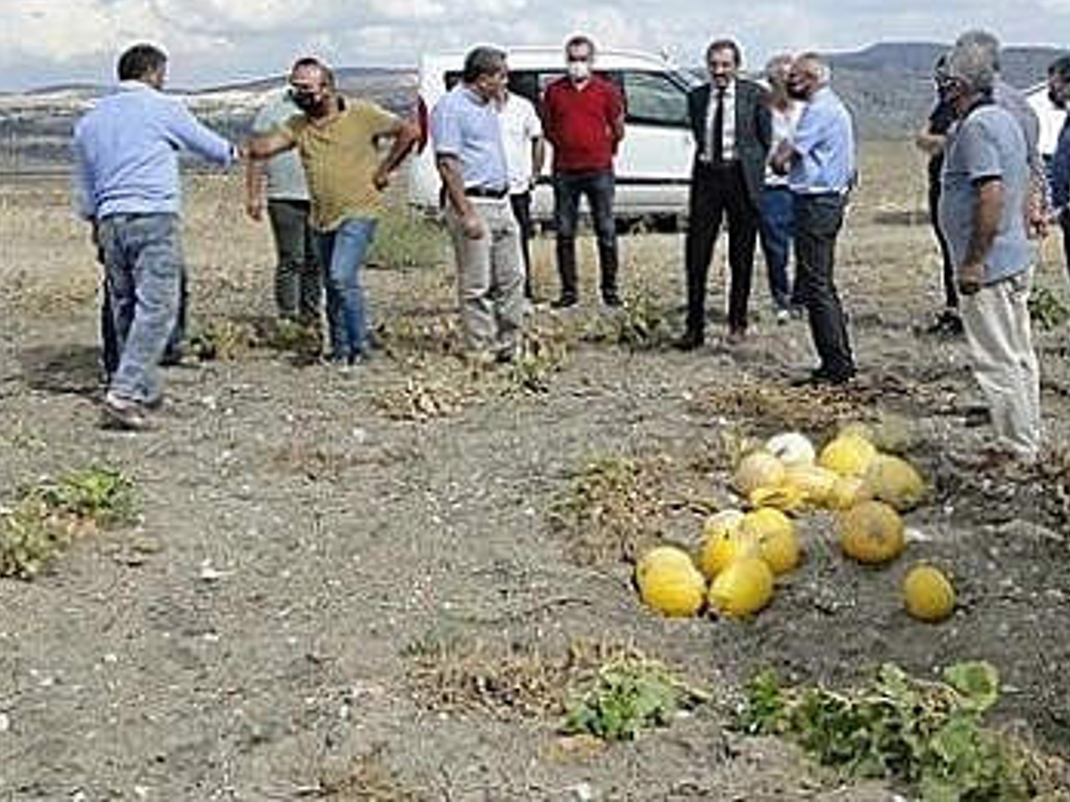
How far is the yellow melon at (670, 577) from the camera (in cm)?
660.5
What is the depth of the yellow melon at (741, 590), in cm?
657.8
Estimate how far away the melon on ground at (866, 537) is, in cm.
686.3
